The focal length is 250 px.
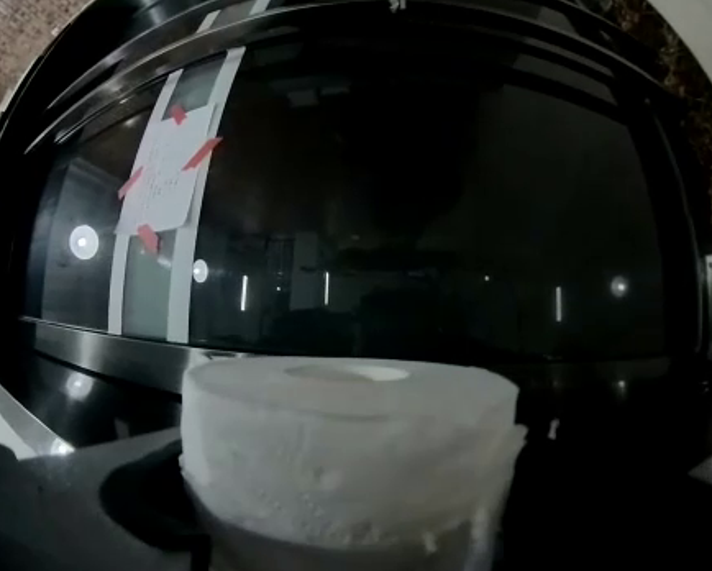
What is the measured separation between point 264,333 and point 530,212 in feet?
1.54

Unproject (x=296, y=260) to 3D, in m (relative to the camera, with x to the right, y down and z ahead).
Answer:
(-0.092, -0.040, 0.377)

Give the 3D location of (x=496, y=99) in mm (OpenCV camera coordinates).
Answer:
(266, -358, 383)

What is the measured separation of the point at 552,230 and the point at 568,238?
35mm

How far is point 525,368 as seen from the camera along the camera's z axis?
1.031 feet

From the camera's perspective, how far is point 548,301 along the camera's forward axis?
0.33m

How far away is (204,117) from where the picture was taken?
0.44 meters

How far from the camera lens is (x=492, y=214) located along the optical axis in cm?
35.9

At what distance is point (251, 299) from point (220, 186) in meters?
0.23

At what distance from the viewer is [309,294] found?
0.37 m

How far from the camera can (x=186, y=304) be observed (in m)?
0.39

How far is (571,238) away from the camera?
34.2 centimetres

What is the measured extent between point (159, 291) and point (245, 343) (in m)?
0.22

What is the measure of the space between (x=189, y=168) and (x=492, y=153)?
1.866 feet

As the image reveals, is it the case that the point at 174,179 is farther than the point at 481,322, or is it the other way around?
the point at 174,179

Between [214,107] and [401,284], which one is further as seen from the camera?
[214,107]

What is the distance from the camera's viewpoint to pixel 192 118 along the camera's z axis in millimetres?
446

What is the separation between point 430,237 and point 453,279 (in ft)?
0.23

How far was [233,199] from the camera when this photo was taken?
404 mm

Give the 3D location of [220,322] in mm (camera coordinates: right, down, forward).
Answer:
(-225, 59, 376)

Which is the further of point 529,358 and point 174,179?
point 174,179
